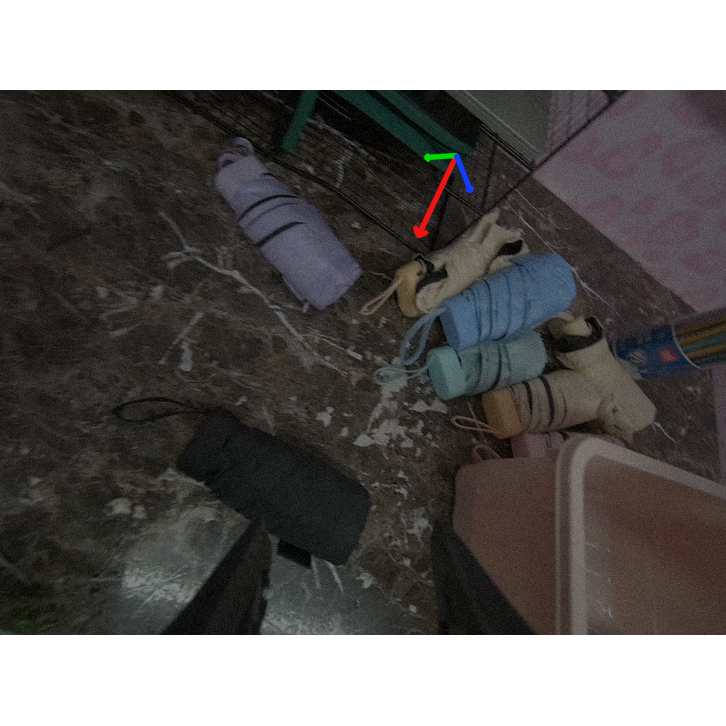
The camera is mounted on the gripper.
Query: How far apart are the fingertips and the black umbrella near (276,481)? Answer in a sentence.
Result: The distance separating the black umbrella near (276,481) from the fingertips is 0.163 m.
